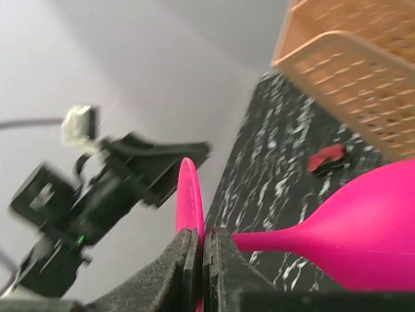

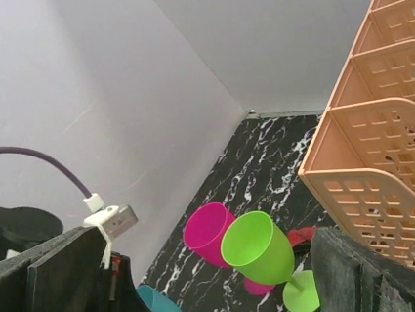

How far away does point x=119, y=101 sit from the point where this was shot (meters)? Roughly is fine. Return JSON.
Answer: {"value_m": 0.87}
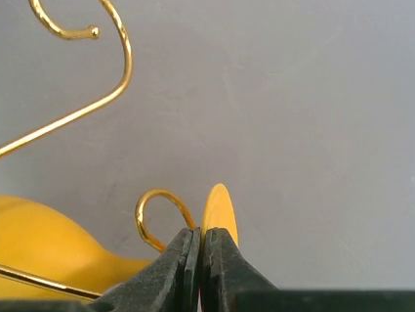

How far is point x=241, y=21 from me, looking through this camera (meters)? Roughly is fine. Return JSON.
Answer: {"value_m": 0.26}
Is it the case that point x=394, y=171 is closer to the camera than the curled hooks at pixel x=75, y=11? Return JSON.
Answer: {"value": true}
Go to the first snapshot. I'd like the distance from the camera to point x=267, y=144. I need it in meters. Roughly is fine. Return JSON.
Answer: {"value_m": 0.89}
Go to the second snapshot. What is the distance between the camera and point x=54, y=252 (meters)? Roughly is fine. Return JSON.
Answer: {"value_m": 0.11}
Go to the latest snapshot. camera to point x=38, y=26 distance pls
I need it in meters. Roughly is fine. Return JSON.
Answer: {"value_m": 0.36}
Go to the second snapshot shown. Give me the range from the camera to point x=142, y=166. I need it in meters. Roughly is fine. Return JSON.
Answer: {"value_m": 0.91}
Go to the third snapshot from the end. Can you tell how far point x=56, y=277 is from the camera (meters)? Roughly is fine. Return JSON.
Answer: {"value_m": 0.47}
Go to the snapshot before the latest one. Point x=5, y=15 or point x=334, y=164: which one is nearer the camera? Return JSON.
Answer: {"value": "point x=334, y=164"}
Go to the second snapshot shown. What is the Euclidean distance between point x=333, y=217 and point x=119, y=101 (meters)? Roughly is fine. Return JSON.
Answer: {"value_m": 0.61}
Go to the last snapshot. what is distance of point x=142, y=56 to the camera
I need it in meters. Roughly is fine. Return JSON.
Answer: {"value_m": 0.31}
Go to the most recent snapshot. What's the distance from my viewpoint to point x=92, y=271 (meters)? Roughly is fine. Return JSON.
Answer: {"value_m": 0.18}
